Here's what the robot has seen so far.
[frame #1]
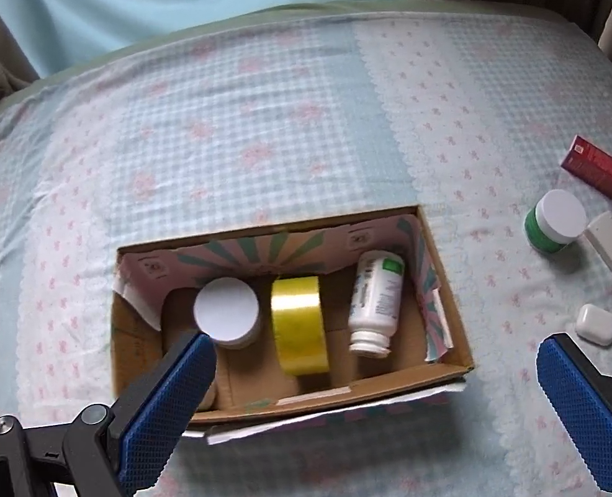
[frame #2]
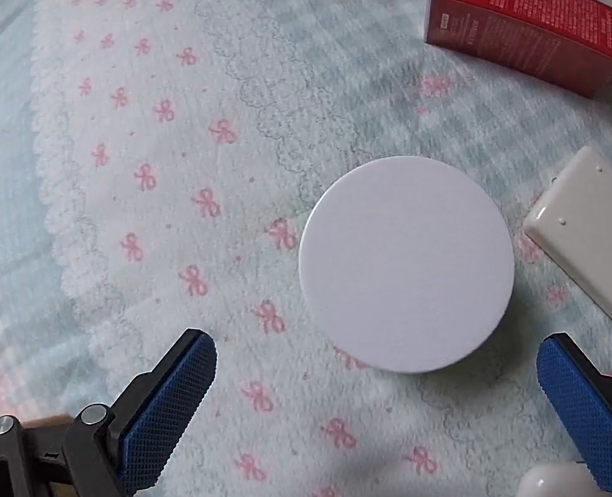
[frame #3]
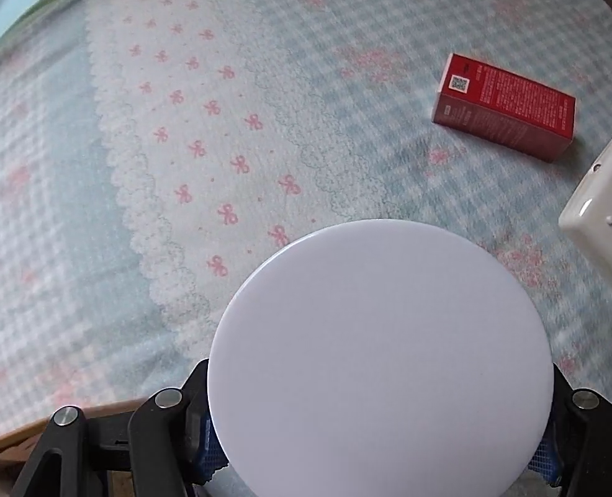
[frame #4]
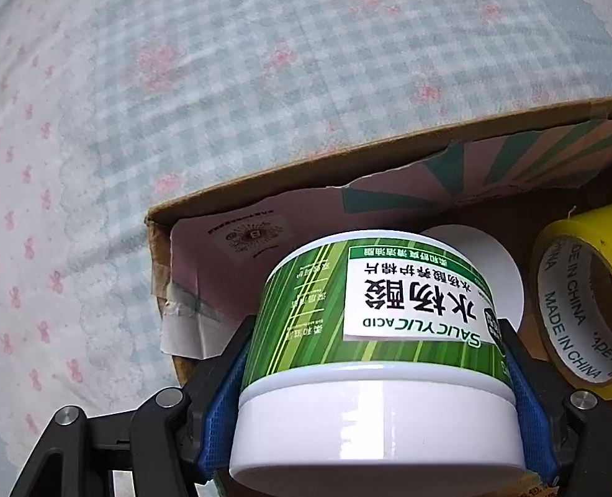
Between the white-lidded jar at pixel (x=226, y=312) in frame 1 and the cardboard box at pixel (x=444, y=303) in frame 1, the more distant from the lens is the white-lidded jar.
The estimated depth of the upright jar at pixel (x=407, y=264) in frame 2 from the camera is 11.4 centimetres.
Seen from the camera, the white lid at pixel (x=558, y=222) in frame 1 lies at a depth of 39.0 centimetres.
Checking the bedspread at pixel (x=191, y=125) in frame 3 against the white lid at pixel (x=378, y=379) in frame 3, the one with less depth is the white lid.
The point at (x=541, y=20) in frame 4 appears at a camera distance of 22.4 centimetres.
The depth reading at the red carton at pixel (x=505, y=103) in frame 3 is 22.9 centimetres.
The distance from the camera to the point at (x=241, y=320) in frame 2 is 17.4 centimetres.
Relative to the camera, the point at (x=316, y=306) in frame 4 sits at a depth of 8.0 centimetres.
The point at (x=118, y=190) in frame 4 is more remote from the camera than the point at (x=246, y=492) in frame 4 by 12.2 centimetres.
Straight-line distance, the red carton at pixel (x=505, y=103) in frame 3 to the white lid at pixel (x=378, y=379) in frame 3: 24.2 centimetres.
